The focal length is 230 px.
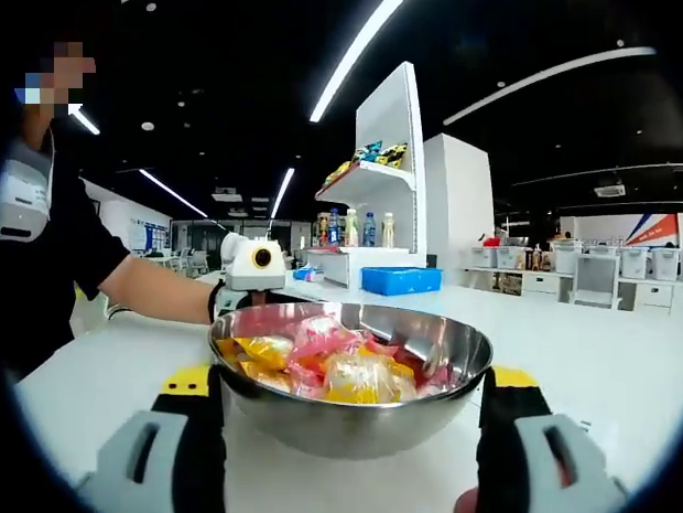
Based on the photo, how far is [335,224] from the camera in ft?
4.024

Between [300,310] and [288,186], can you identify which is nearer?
[300,310]

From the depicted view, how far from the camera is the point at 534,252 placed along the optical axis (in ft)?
5.293

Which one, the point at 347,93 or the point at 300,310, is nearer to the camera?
the point at 300,310

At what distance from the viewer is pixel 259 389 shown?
0.072 metres

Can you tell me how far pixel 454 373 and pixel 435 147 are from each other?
3.203 m

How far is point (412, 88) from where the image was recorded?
103.8 centimetres

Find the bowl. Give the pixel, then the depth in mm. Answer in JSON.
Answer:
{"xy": [354, 418], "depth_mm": 64}

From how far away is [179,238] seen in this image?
5.525 metres

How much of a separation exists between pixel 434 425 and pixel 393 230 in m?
1.113

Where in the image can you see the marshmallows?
(332, 362)

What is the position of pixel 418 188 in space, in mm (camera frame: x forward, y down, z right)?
(1043, -331, 366)

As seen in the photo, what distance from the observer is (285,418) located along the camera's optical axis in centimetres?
6.9

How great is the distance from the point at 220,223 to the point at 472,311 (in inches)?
261.53

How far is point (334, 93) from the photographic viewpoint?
2041 mm

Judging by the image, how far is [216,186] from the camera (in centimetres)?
539.8

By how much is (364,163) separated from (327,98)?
5.983ft

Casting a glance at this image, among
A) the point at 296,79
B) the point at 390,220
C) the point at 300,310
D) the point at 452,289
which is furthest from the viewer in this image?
the point at 296,79

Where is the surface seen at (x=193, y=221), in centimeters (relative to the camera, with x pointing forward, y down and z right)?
(569.1, -102.3, -429.7)
